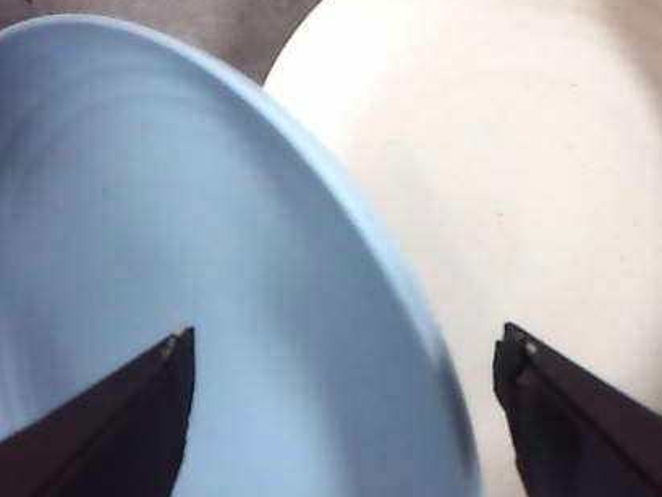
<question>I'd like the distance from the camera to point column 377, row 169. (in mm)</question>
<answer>approx. 267 mm</answer>
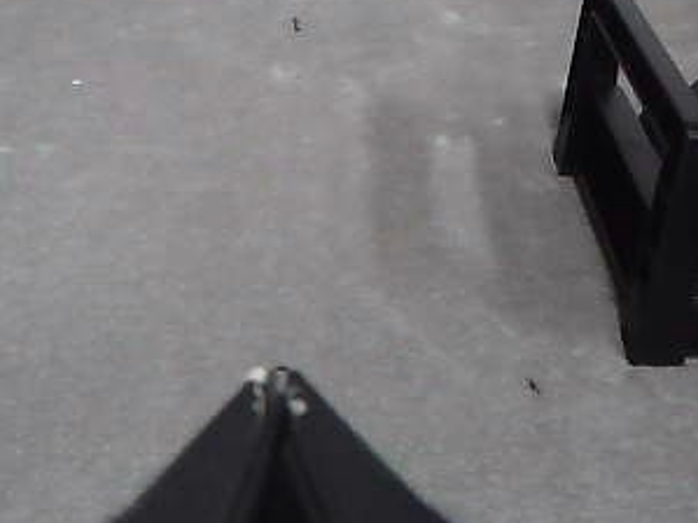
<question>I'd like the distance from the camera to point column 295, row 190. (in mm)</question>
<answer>approx. 390 mm</answer>
